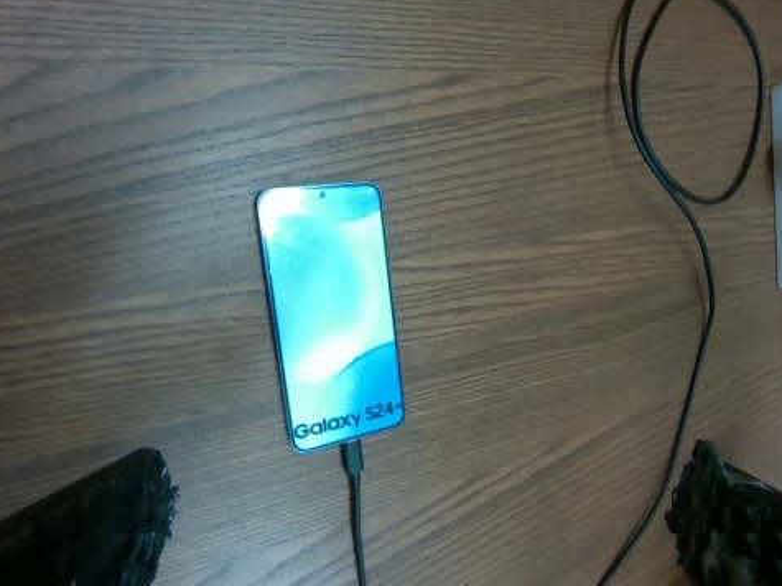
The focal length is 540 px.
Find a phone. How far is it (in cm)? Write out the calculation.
Location: (323, 234)
Edges: (316, 187), (352, 438)
Size in the image = sqrt((352 - 316)^2 + (438 - 187)^2) = 254 px
Actual size: about 15.6 cm
Depth = focal length * actual size / size in the image = 540 * 15.6 / 254 = 33.2 cm
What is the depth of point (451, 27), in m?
0.356
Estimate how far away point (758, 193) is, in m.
0.525
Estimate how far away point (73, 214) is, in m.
0.266
